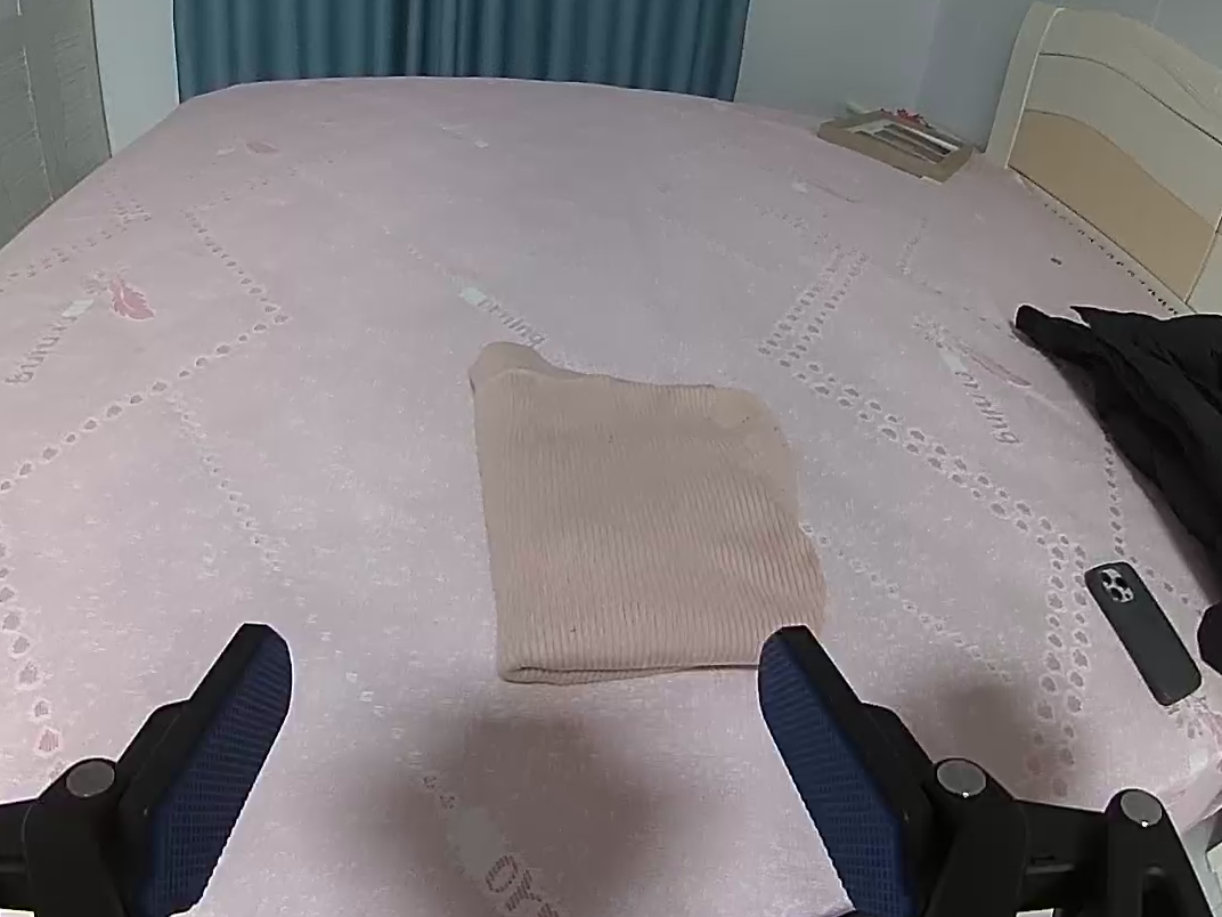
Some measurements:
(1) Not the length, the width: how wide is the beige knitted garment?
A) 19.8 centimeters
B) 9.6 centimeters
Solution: A)
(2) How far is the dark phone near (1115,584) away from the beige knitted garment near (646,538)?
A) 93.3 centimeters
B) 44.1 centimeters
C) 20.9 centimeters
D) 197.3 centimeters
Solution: B)
